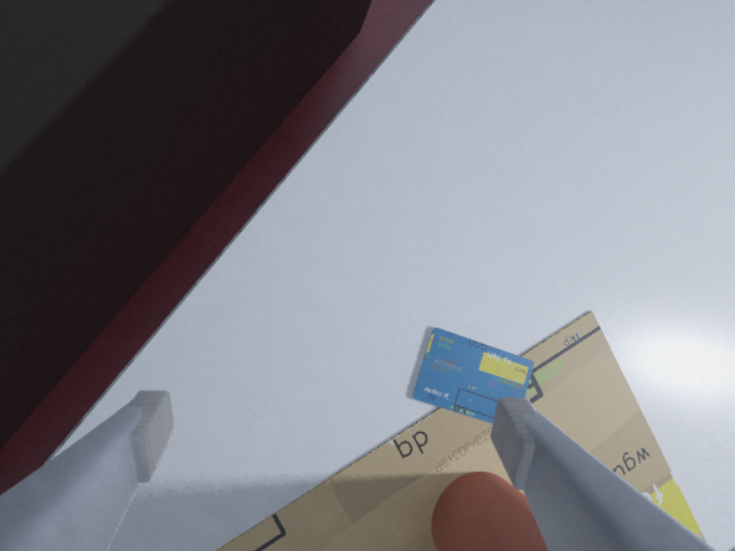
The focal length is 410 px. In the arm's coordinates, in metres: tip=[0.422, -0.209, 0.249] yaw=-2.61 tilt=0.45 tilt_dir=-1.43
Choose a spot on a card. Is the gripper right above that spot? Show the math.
Card: pixel (469, 375)
Where the gripper would land: (289, 341)
Offset right in the picture ≈ 0.133 m
Offset up in the picture ≈ -0.025 m
Picture right, in the arm's axes = (cos(yaw), sin(yaw)) = (cos(-2.61), sin(-2.61)) = (-0.862, -0.507)
Picture up, in the arm's axes = (-sin(yaw), cos(yaw)) = (0.507, -0.862)
Move = offset right × picture right + offset up × picture up = 0.133 × (-0.862, -0.507) + (-0.025) × (0.507, -0.862) = (-0.127, -0.046) m
Target = tip + move = (0.422, -0.209) + (-0.127, -0.046) = (0.295, -0.255) m
Length of the move = √((-0.127)² + (-0.046)²) = 0.135 m
Lined up (within 0.02 m)? 0.135 ≥ 0.02, so no
